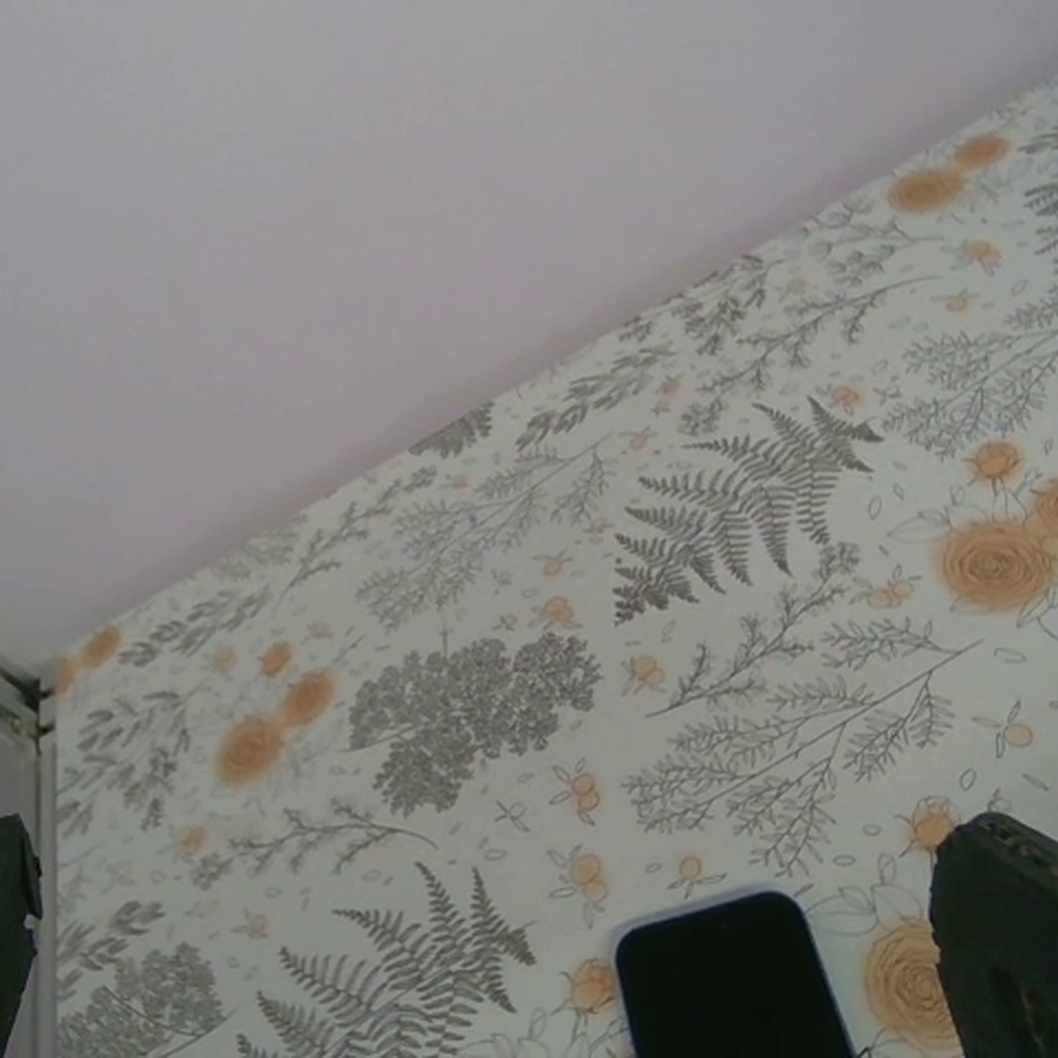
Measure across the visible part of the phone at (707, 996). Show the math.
True size ~ 7.1 cm
Opposite edges: (626, 1016), (821, 970)
Size in the image = sqrt((821 - 626)**2 + (1016 - 970)**2) = 200 px
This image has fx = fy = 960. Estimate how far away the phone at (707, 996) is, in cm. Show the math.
Depth = focal length * true size / size in the image = 960 * 7.1 / 200 = 34.1 cm
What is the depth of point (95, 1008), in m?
0.440
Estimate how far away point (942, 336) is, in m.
0.480
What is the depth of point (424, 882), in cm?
41.2
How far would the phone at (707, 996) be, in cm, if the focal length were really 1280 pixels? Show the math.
Depth = focal length * true size / size in the image = 1280 * 7.1 / 200 = 45.4 cm
